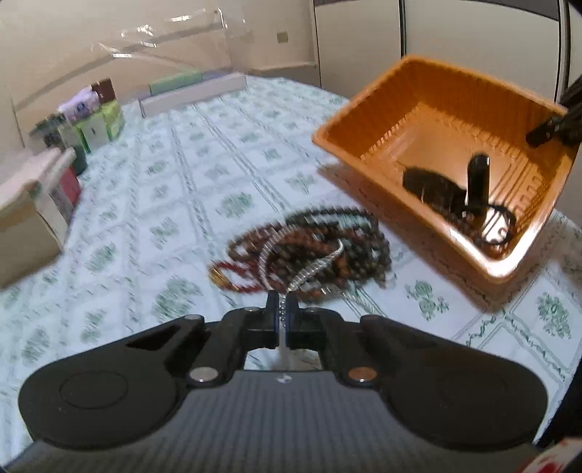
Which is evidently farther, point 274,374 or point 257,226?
point 257,226

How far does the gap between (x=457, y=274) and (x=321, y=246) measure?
0.397ft

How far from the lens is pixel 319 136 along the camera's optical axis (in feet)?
1.015

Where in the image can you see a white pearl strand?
(317, 269)

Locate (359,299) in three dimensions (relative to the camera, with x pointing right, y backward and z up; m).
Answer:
(0.056, -0.191, -0.051)

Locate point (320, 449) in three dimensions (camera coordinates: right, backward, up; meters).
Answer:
(0.007, -0.037, -0.040)

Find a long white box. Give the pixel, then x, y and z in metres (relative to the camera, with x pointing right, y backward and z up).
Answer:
[192, 94], at (-0.287, -0.745, 0.427)

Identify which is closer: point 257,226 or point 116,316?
point 116,316

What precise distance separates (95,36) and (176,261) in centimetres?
186.1

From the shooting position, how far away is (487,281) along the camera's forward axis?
178 mm

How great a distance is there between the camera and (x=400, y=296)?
0.613 feet

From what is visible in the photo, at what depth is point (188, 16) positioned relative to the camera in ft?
4.158

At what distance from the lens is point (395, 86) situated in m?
0.313

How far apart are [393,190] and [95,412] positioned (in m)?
0.239

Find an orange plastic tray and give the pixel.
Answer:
[429,120]

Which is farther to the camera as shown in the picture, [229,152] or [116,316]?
[229,152]

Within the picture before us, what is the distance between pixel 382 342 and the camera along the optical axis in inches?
2.88

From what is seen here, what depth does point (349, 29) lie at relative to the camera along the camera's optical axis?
53.36 inches

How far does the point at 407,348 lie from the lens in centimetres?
6.6

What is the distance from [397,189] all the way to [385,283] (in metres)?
0.082
